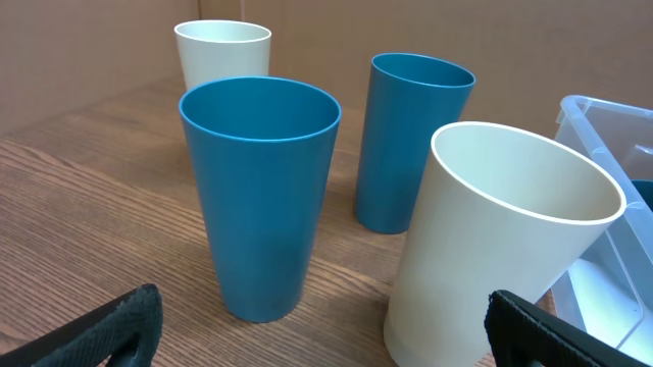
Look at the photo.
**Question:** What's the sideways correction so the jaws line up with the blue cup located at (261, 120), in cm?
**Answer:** 4.7 centimeters left

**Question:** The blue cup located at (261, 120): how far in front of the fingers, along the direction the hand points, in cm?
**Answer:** 16.1 centimeters

